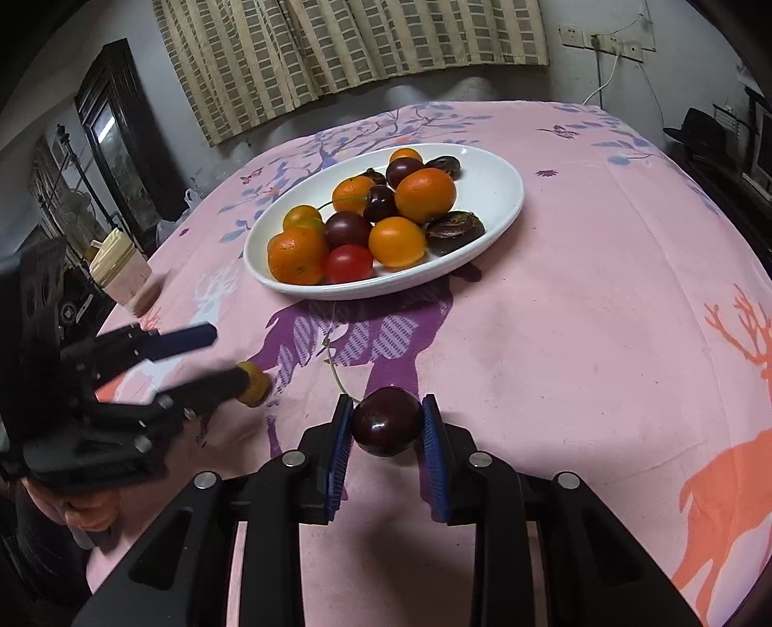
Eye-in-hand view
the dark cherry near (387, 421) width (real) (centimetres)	3.0
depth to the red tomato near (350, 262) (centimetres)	18.7
